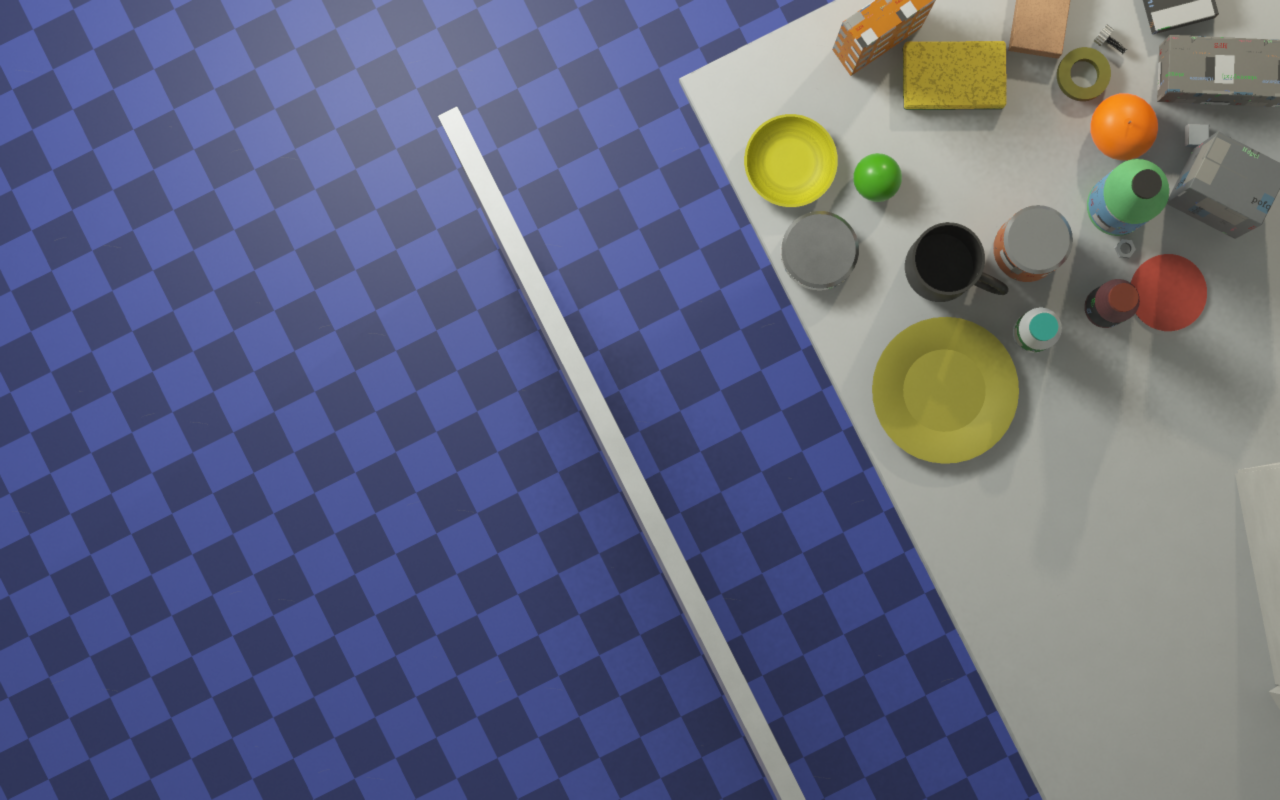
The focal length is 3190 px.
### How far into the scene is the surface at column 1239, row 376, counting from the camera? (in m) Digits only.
3.51

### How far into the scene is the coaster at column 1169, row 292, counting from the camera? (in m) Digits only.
3.51

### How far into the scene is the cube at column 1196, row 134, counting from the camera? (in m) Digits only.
3.50

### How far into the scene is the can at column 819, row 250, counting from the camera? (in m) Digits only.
3.49

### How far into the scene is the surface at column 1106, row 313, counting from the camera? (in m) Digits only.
3.41

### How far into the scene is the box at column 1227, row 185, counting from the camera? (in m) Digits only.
3.37

